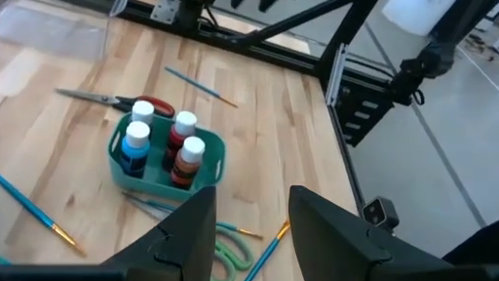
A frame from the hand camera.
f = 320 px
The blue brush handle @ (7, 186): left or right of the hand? Left
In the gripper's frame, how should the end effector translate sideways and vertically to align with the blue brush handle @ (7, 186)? Left 279 mm, then down 126 mm
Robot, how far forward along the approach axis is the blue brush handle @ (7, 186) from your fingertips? About 244 mm
